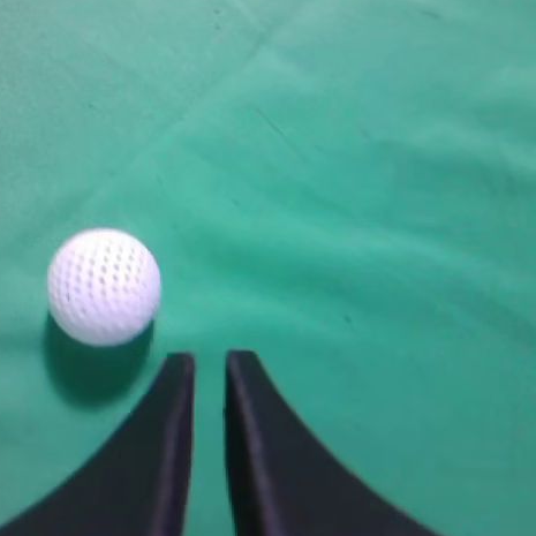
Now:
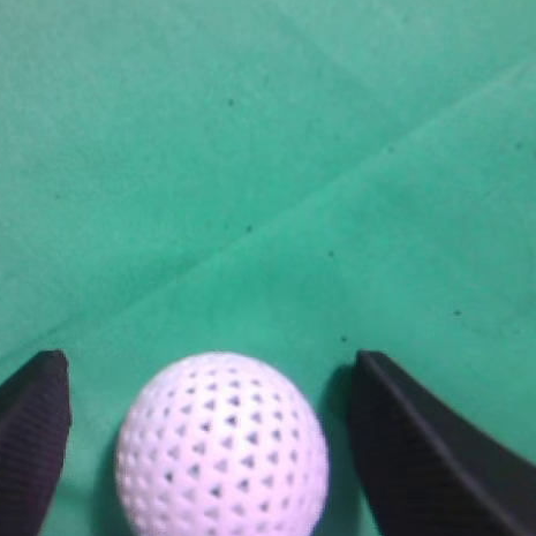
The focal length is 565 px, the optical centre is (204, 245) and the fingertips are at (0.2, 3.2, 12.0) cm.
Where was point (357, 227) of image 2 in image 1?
[171, 163]
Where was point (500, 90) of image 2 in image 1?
[231, 79]
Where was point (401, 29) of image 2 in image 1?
[172, 55]
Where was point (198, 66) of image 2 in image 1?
[69, 90]
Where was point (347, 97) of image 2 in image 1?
[152, 94]
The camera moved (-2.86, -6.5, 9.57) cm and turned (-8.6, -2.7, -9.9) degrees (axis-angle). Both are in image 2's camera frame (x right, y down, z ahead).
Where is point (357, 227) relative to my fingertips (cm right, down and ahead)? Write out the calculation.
In image 1: (171, 163)
Lens distortion: small
Corrected for the turn = (171, 163) rotated by (8.6, 2.7, 9.9) degrees = (219, 72)
Shift in y = 72 - 227 = -155 px
Pixels from centre = 72 - 245 = -173 px
Depth = (focal length * move down - pixels from centre * move ahead) / shift = (565 * (-6.5) - (-173) * 9.57) / (-155) = (-3672.5 - (-1655.61)) / (-155) = -2016.89 / (-155) = 13.0 cm
Right of the camera = (x - centre x) * depth / focal length = (357 - 204) * 13.0 / 565 = 3.5 cm
Down from the camera = (y - centre y) * depth / focal length = (227 - 245) * 13.0 / 565 = -0.4 cm
From the fingertips = (right, down, depth) - fingertips = (3.5, -0.4, 13.0) - (0.2, 3.2, 12.0) = (3.3, -3.6, 1.0) cm
If I closed now, would that point be between the fingertips? no
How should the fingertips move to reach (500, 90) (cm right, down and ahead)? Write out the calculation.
In image 1: (231, 79)
Lens distortion: small
Corrected for the turn = (231, 79) rotated by (8.6, 2.7, 9.9) degrees = (298, -9)
Shift in x = 298 - 500 = -202 px
Pixels from centre = 298 - 204 = 94 px
Depth = (focal length * move right - pixels from centre * move ahead) / shift = (565 * (-2.86) - 94 * 9.57) / (-202) = (-1615.9 - 899.58) / (-202) = -2515.48 / (-202) = 12.5 cm
Right of the camera = (x - centre x) * depth / focal length = (500 - 204) * 12.5 / 565 = 6.5 cm
Down from the camera = (y - centre y) * depth / focal length = (90 - 245) * 12.5 / 565 = -3.4 cm
From the fingertips = (right, down, depth) - fingertips = (6.5, -3.4, 12.5) - (0.2, 3.2, 12.0) = (6.3, -6.6, 0.5) cm
If I closed now, would that point be between the fingertips? no
